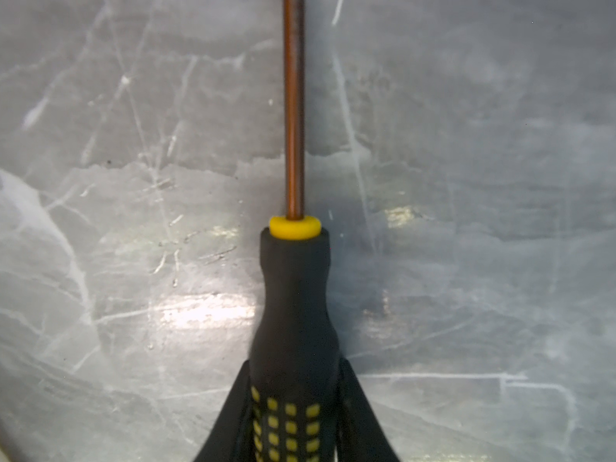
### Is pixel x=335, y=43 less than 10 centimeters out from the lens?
yes

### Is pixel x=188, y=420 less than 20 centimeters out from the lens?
yes

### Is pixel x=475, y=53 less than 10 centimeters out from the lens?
yes

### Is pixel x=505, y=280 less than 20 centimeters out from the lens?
yes

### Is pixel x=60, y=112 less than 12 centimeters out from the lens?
yes

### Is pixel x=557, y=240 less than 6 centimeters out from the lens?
no

